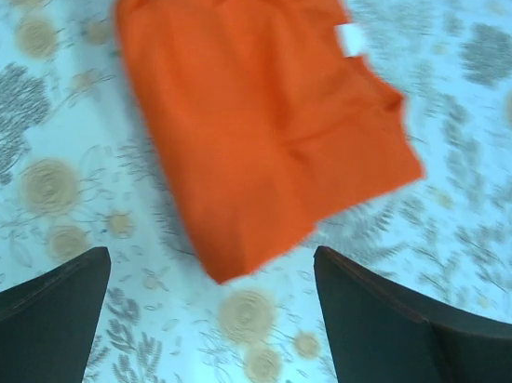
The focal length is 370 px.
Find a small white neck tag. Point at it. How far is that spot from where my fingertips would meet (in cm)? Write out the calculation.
Where the fingertips would meet: pixel (211, 255), depth ~ 14.9 cm
Small white neck tag: pixel (349, 33), depth ~ 29.6 cm
Ahead = object depth - fingertip depth = 29.6 - 14.9 = 14.7 cm
Right of the fingertips ~ 11.2 cm
Down from the fingertips ~ -16.2 cm
Straight-line distance = sqrt(ahead**2 + right**2 + down**2) = sqrt(14.7**2 + 11.2**2 + (-16.2)**2) = 24.6 cm
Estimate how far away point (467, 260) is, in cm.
31.6
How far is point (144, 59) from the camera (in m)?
0.213
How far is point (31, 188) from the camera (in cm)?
25.2
